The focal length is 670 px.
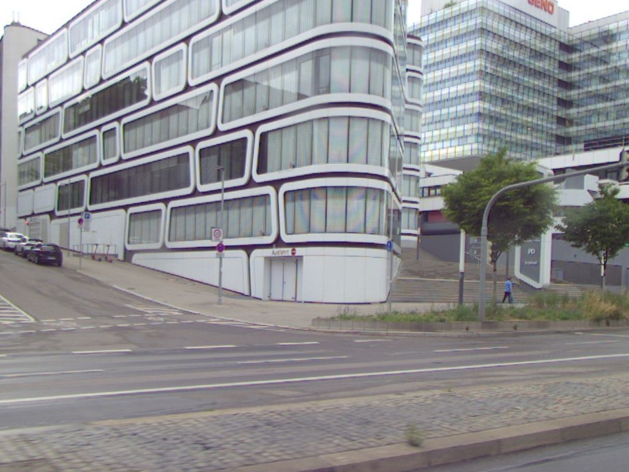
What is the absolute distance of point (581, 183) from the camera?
3080 inches

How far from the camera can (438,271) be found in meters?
48.4

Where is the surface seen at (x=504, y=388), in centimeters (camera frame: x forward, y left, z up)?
(884, -245, -190)

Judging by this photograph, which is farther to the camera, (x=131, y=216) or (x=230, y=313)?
(x=131, y=216)

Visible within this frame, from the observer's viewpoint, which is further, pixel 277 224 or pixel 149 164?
pixel 149 164

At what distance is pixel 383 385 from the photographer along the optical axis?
32.8 ft

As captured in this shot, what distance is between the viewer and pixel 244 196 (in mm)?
41021

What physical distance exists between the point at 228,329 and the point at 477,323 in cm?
1005

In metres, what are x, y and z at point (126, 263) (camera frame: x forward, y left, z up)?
(46.56, 13.42, -1.86)

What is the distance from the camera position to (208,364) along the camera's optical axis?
12.4 m

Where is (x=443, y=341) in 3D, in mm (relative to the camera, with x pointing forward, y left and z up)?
(18334, -3454, -2761)

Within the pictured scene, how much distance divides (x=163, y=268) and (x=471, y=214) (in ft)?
81.9

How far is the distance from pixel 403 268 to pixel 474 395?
3810cm

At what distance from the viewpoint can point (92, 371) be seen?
11.1 meters

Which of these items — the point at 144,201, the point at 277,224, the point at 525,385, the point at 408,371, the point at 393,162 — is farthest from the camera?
the point at 144,201

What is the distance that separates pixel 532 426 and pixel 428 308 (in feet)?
65.0

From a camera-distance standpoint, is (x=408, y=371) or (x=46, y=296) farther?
(x=46, y=296)

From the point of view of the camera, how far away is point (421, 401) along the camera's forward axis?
299 inches

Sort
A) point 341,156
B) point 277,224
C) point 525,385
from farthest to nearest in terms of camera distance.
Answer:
point 277,224, point 341,156, point 525,385

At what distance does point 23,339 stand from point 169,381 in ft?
25.4

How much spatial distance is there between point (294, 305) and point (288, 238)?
9014 millimetres

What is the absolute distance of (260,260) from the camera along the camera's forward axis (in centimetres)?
3925

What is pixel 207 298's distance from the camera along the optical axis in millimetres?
29890
